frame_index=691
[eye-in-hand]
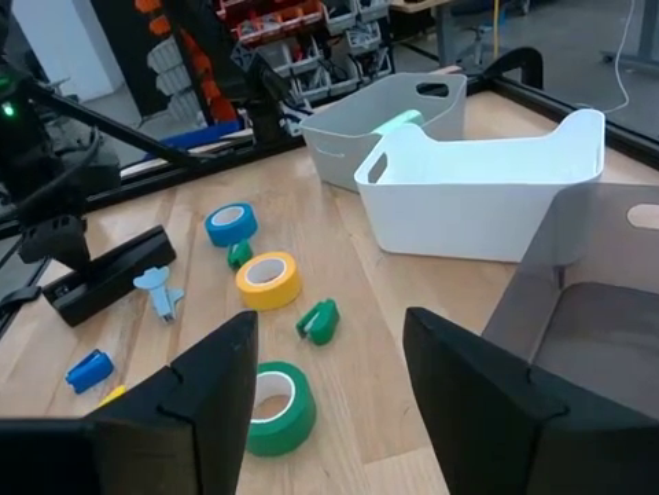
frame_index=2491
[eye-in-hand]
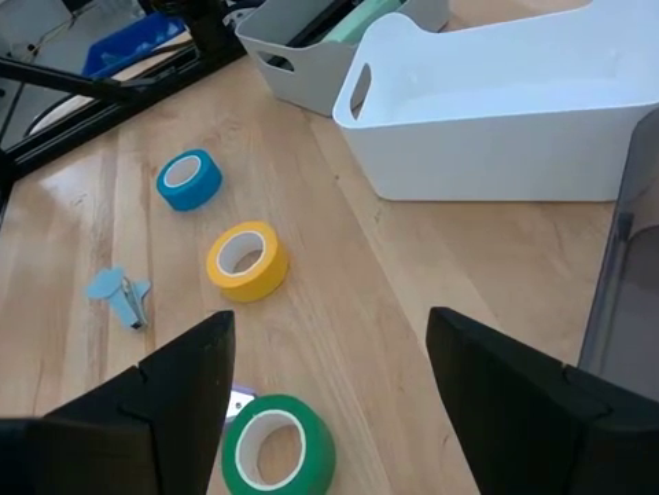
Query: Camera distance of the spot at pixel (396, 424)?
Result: 25.5 centimetres or so.
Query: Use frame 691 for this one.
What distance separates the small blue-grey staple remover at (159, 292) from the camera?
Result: 42.7 centimetres from the camera.
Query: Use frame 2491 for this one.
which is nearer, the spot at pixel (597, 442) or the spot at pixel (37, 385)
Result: the spot at pixel (597, 442)
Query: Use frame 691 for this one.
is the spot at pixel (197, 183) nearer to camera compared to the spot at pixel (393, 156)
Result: no
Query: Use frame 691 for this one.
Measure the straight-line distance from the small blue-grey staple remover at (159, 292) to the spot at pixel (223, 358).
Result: Just about 38.3 centimetres.
